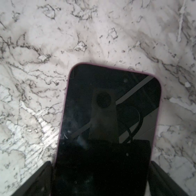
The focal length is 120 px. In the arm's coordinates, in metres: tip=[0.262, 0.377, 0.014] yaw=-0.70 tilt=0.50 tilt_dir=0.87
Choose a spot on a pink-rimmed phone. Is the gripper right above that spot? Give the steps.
Pink-rimmed phone: pixel (110, 109)
Where the gripper would land: (99, 168)
Offset right in the picture ≈ 0.009 m
Offset up in the picture ≈ 0.045 m
Picture right, in the arm's axes = (cos(yaw), sin(yaw)) = (cos(-0.70), sin(-0.70)) = (0.765, -0.644)
Picture up, in the arm's axes = (-sin(yaw), cos(yaw)) = (0.644, 0.765)
Move = offset right * picture right + offset up * picture up = 0.009 * (0.765, -0.644) + 0.045 * (0.644, 0.765) = (0.036, 0.029) m
Goal = tip + move = (0.262, 0.377) + (0.036, 0.029) = (0.298, 0.406) m
Distance to move = sqrt(0.036^2 + 0.029^2) = 0.046 m
Lined up (within 0.02 m)? 0.046 >= 0.02, so no
